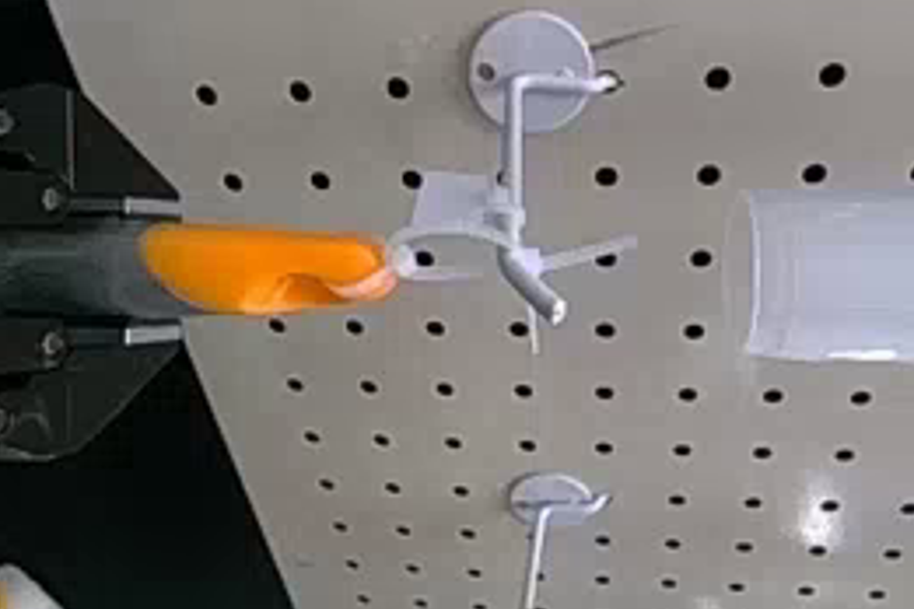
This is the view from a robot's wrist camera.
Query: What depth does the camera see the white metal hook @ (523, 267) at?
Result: 0.132 m
